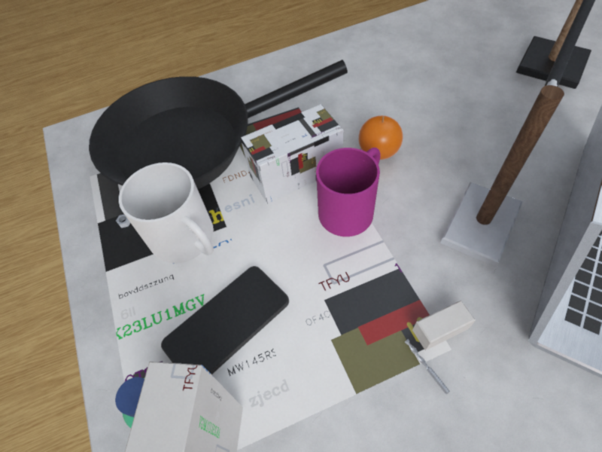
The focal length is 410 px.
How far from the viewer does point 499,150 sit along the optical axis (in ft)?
2.03

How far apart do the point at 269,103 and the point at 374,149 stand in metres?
0.20

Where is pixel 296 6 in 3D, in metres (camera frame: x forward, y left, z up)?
(2.206, 0.026, 1.167)

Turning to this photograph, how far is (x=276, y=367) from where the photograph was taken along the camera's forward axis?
46.4cm

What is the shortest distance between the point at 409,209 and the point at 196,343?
0.33 meters

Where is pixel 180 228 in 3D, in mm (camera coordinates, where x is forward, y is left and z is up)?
(491, 143, -3)

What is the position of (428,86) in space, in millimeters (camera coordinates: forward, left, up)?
(707, -218, 238)

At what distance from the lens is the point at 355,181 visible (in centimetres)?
56.6

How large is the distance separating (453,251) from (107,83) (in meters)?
1.92

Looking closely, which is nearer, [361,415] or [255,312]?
[361,415]

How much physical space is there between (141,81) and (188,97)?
1.42 meters

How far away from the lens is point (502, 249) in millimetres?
511

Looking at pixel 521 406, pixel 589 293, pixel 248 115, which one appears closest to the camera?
pixel 521 406

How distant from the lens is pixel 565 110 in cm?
65.6

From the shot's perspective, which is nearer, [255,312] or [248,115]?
[255,312]

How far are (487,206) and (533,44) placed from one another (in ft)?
1.35

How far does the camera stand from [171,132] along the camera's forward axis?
2.223 feet

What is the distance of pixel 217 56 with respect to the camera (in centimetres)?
200.6

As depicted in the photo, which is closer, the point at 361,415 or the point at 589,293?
the point at 361,415

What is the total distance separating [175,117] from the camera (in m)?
0.70

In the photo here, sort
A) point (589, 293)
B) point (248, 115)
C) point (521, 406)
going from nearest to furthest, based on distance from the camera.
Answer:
point (521, 406) → point (589, 293) → point (248, 115)

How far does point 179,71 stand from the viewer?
195.6cm

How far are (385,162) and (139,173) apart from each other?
344 mm
